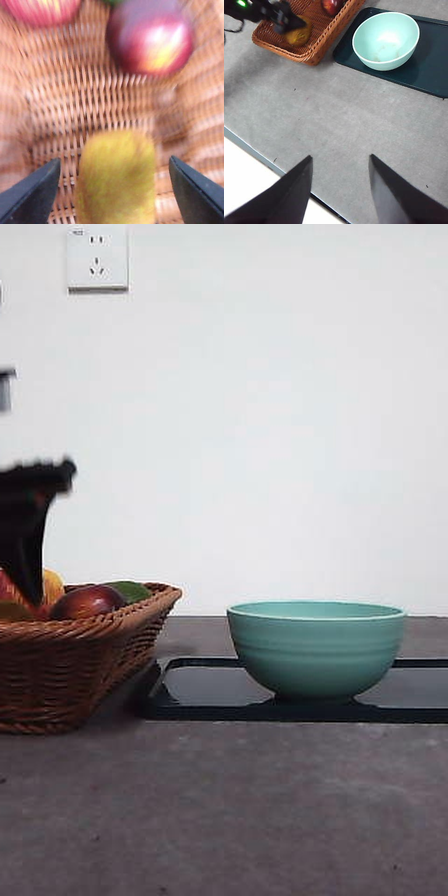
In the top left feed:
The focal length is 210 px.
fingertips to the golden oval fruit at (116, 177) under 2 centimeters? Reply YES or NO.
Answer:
YES
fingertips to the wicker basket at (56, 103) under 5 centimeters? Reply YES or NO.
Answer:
NO
